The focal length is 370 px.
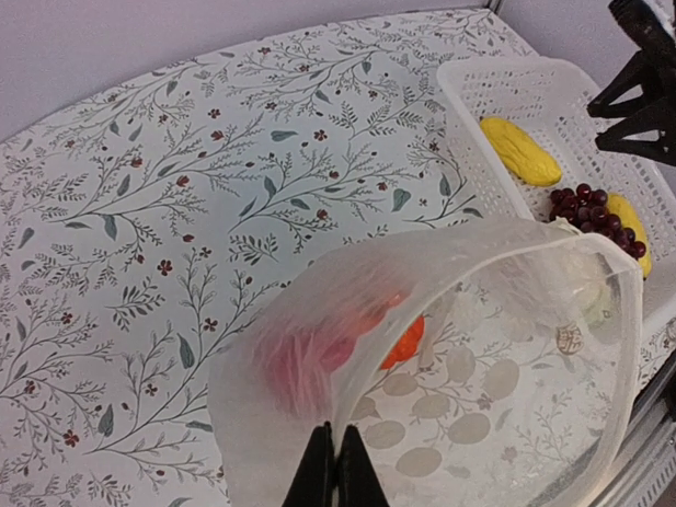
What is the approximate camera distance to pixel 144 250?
1.180ft

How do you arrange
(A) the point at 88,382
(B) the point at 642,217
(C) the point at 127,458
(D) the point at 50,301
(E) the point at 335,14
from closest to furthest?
(C) the point at 127,458, (A) the point at 88,382, (D) the point at 50,301, (B) the point at 642,217, (E) the point at 335,14

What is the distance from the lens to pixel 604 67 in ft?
1.641

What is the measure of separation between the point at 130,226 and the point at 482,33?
2.173 ft

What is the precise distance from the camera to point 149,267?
1.158 ft

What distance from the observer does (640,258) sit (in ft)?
1.114

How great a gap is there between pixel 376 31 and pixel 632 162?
44.1 cm

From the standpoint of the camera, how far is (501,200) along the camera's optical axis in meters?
0.335

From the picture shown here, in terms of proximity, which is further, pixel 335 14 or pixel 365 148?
pixel 335 14

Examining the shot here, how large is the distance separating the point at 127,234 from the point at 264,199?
15.9 cm

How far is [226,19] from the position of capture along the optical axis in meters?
0.467

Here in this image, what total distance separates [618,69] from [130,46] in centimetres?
79.5

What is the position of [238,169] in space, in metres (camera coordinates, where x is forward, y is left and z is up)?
(0.408, 0.113, 0.096)

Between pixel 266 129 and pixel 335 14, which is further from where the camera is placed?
pixel 335 14

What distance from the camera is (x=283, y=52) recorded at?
49.8 centimetres

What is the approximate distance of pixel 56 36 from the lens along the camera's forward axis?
1.112ft

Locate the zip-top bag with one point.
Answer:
(480,356)

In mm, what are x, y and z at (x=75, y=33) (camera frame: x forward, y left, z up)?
(354, 352, 296)
